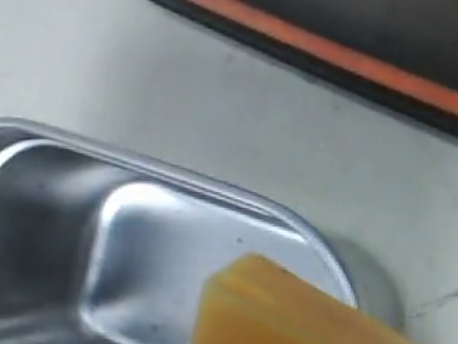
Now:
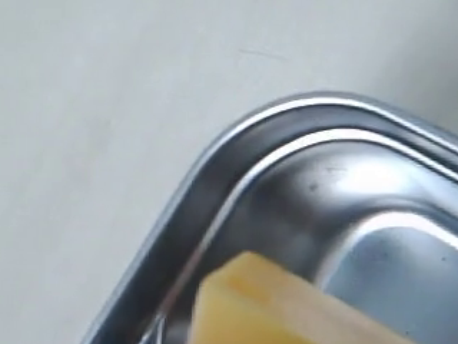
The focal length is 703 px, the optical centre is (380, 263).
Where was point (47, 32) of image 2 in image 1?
out of view
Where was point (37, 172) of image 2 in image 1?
out of view
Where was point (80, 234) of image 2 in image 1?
out of view
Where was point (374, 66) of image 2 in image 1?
[92, 64]
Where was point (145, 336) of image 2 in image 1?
out of view
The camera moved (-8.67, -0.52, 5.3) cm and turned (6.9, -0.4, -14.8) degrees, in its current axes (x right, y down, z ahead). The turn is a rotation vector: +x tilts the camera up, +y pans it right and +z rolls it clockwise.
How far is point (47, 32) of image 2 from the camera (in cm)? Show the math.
Match in image 1: out of view, so can't triangulate
Depth ~ 27.8 cm
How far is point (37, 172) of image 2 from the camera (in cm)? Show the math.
Match in image 1: out of view, so can't triangulate
Depth ~ 26.7 cm
